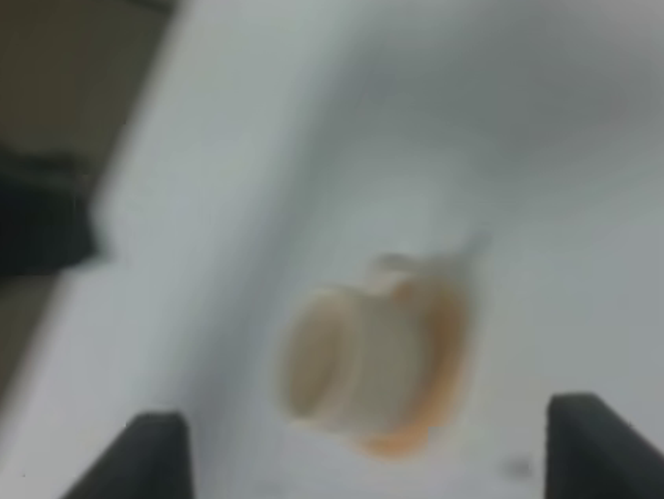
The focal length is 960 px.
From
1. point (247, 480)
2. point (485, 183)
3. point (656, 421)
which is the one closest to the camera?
point (656, 421)

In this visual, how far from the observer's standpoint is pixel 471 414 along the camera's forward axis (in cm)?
35.7

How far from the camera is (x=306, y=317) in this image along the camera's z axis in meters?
0.388

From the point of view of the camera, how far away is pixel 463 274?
382mm

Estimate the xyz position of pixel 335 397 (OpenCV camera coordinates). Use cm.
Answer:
(0.1, 5.4, 35.6)

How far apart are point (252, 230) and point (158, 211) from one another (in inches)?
6.12

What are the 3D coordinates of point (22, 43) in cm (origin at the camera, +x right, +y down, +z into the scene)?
(-37.0, -24.7, 114.4)

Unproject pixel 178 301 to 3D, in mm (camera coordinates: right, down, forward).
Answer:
(-97, 33, 608)

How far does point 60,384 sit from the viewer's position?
0.746 m

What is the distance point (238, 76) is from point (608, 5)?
0.325 meters

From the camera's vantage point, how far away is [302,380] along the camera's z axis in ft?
1.269

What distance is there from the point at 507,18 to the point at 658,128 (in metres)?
0.109

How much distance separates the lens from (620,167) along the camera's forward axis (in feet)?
1.077

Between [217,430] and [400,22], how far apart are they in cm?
23.3

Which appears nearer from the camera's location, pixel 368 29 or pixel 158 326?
pixel 368 29

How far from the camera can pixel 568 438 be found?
0.108m

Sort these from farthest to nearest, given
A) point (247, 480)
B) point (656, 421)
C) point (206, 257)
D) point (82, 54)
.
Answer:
point (82, 54) > point (206, 257) > point (247, 480) > point (656, 421)

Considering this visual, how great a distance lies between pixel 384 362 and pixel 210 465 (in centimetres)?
18.9

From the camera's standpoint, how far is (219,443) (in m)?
0.508

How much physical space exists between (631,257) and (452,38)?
16.2 cm

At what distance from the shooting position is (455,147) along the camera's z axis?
1.344 feet

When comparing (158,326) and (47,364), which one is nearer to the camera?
(158,326)
